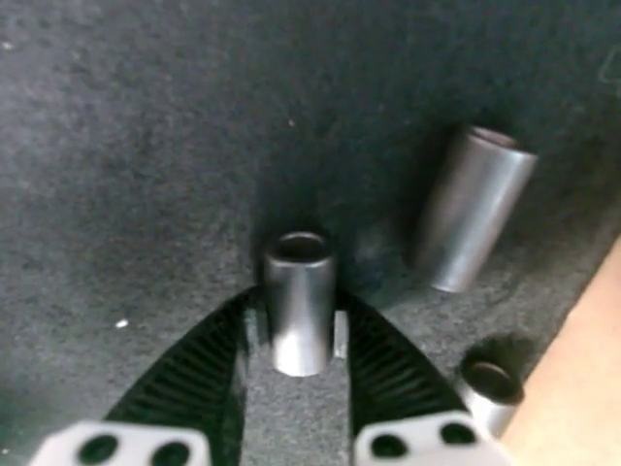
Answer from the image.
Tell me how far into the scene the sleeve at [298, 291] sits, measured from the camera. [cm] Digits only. 11.2
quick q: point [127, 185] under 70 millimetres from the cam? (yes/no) no
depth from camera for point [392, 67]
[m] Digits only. 0.112
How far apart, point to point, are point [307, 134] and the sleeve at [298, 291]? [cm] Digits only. 4.2
